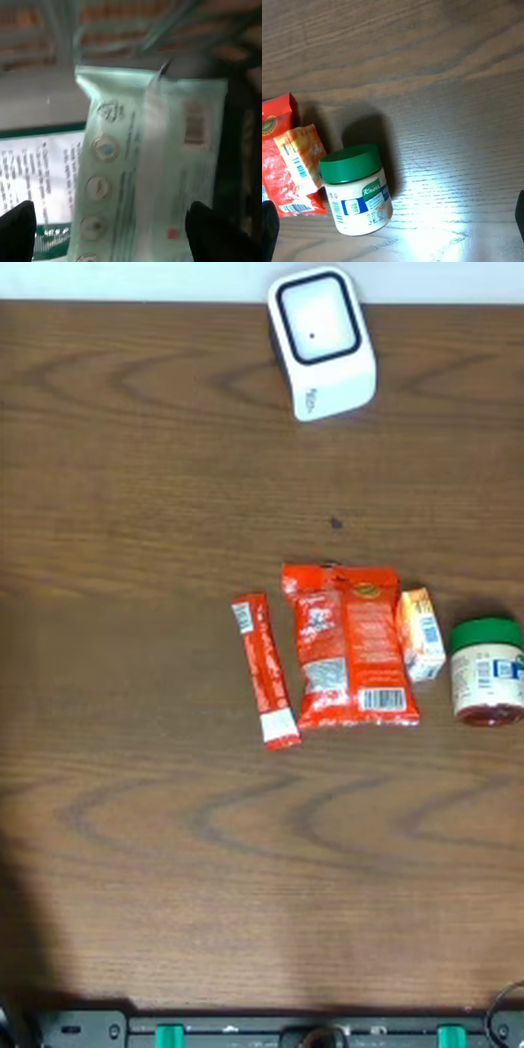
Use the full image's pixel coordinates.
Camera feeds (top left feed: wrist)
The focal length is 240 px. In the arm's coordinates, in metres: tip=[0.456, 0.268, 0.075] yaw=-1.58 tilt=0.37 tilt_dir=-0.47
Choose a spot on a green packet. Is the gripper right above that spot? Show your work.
Green packet: pixel (144, 146)
Spot straight below the gripper: (101, 197)
Offset right in the picture ≈ 0.021 m
Offset up in the picture ≈ 0.023 m
Picture right, in the arm's axes = (cos(yaw), sin(yaw)) = (cos(-1.58), sin(-1.58)) = (-0.009, -1.000)
Picture up, in the arm's axes = (-sin(yaw), cos(yaw)) = (1.000, -0.009)
Move = offset right × picture right + offset up × picture up = 0.021 × (-0.009, -1.000) + 0.023 × (1.000, -0.009) = (0.023, -0.021) m
New position = tip + move = (0.456, 0.268) + (0.023, -0.021) = (0.479, 0.247) m
Length of the move = √(0.023² + (-0.021)²) = 0.031 m
Lined up (within 0.02 m)? 0.031 ≥ 0.02, so no
